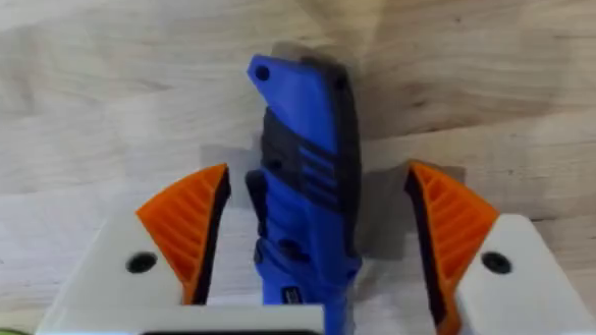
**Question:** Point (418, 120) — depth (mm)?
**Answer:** 179 millimeters

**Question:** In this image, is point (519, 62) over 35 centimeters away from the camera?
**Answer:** no

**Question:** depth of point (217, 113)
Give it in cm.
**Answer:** 19.9 centimeters

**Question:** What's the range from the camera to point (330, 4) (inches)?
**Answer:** 6.7 inches

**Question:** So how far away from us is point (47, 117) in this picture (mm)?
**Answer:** 220 millimeters

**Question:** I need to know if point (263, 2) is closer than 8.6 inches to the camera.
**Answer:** yes

